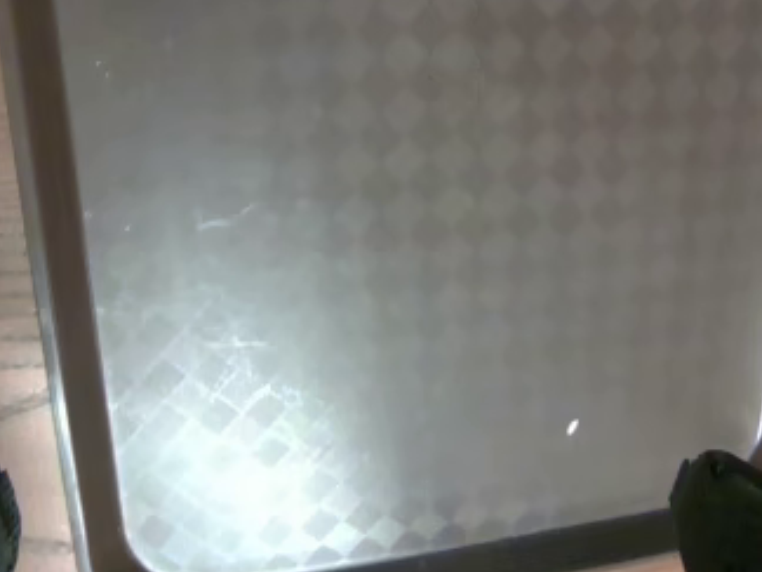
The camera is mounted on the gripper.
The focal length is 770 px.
- Horizontal and vertical move so the jaws point at the brown tray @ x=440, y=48? In mm, please.
= 34 to the right, 12 up
- how far in front of the tool tip is the brown tray, along the approach
In mm, please. Just the number.
= 186
